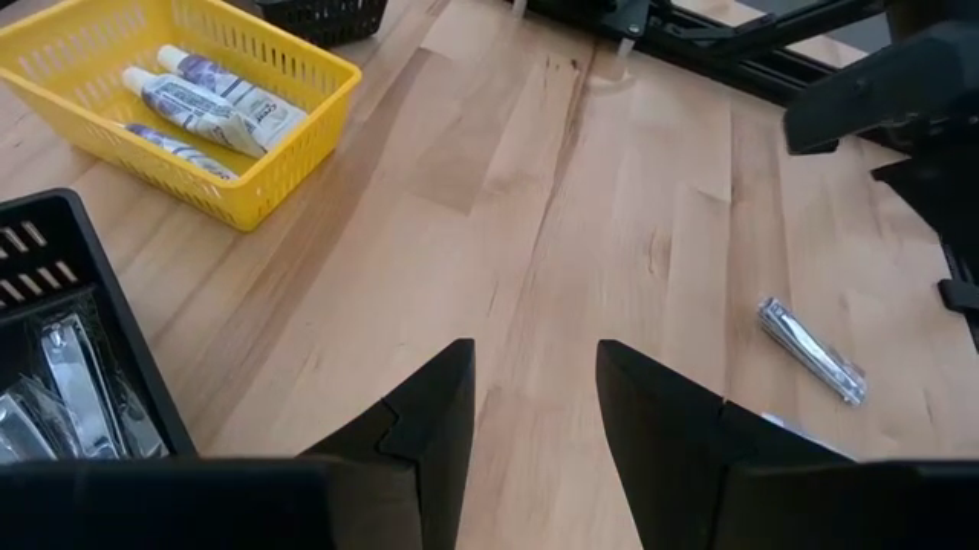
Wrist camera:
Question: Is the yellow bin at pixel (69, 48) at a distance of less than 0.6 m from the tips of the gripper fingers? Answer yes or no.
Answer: Yes

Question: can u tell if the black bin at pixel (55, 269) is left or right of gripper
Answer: left

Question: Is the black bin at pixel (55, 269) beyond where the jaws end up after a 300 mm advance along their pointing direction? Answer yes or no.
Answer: No

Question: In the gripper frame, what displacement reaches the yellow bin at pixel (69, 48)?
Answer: Left by 0.243 m, up by 0.083 m, forward by 0.198 m

